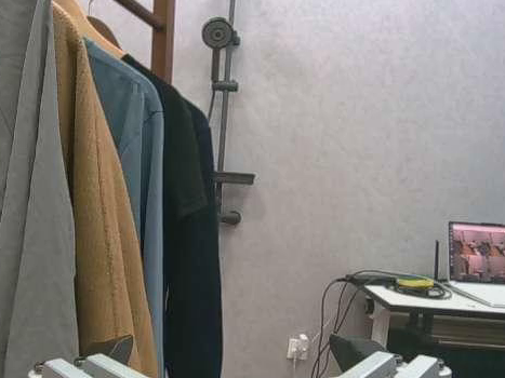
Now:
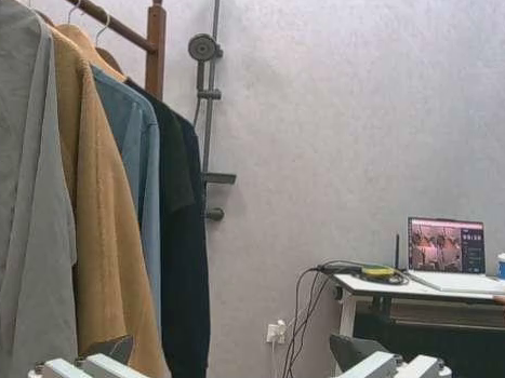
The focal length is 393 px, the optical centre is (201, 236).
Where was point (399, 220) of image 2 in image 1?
[437, 225]
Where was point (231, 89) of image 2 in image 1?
[250, 80]
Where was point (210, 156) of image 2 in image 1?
[226, 153]
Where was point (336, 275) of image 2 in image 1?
[367, 287]
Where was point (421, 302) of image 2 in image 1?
[465, 319]
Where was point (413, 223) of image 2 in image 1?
[454, 228]
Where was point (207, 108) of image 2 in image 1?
[222, 101]
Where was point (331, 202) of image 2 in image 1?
[359, 204]
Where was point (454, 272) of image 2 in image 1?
[502, 284]
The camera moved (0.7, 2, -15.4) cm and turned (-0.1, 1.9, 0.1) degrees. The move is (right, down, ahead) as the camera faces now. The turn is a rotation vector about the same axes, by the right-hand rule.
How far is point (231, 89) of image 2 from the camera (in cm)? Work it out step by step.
Match in image 1: (250, 80)
Lens distortion: small
Corrected for the turn = (250, 80) rotated by (0.1, -1.9, -0.1) degrees = (237, 80)
Parallax in y = 80 - 89 = -9 px, too small to triangulate
Estimated depth ~ 174.6 cm
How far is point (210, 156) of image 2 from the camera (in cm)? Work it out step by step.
Match in image 1: (226, 153)
Lens distortion: small
Corrected for the turn = (226, 153) rotated by (0.1, -1.9, -0.1) degrees = (213, 152)
Parallax in y = 152 - 156 = -4 px, too small to triangulate
Estimated depth ~ 177.4 cm
